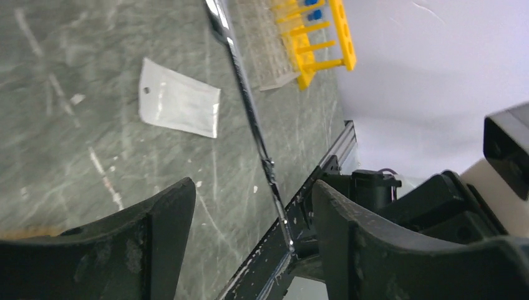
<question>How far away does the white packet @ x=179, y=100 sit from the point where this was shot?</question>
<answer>27.6 centimetres, roughly.</answer>
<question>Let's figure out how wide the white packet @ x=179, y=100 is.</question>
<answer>Around 5.7 centimetres across.</answer>
